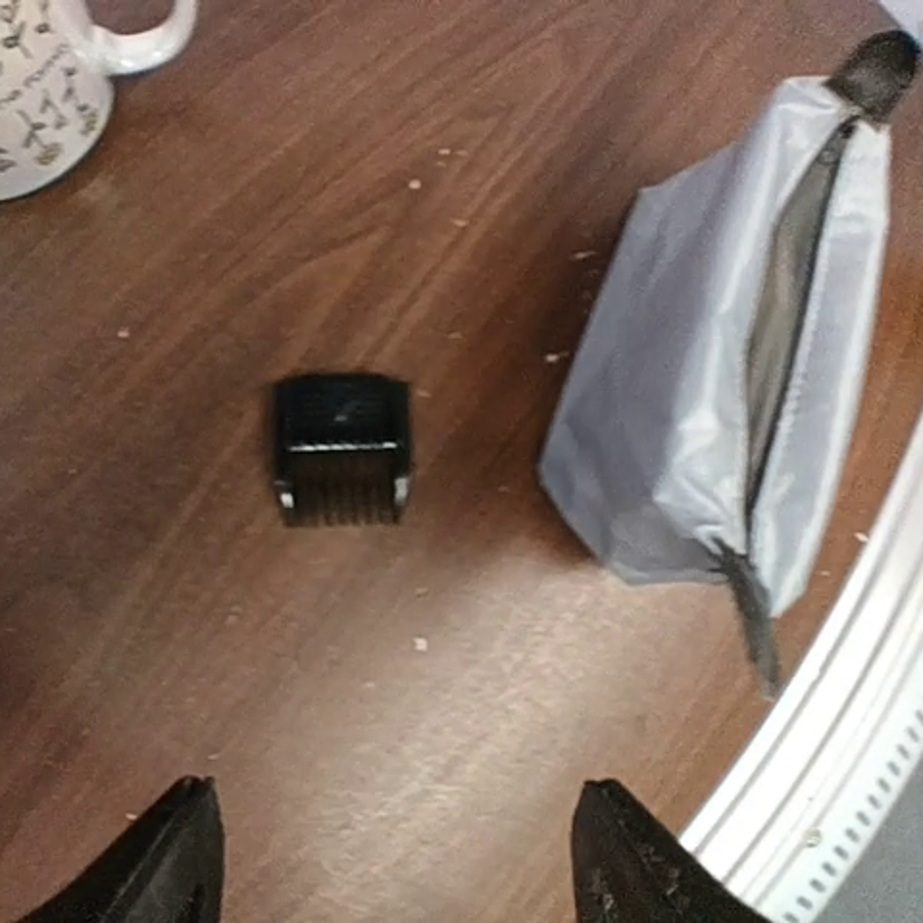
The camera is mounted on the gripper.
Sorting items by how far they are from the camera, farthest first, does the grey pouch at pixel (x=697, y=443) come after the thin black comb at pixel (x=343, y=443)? yes
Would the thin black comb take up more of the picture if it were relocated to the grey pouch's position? yes
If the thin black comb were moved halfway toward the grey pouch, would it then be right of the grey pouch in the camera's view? no
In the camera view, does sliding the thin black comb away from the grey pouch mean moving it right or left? left
